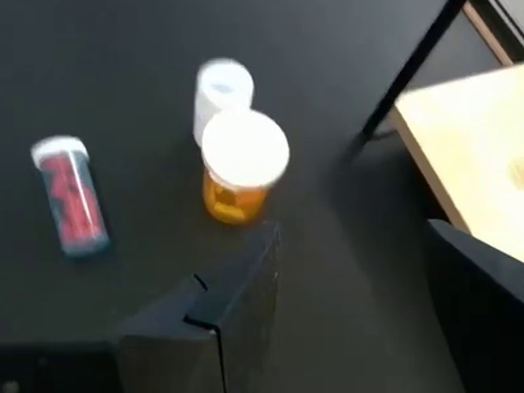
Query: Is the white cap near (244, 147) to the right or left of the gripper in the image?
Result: left
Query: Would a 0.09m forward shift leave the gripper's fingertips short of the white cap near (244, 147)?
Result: Yes.
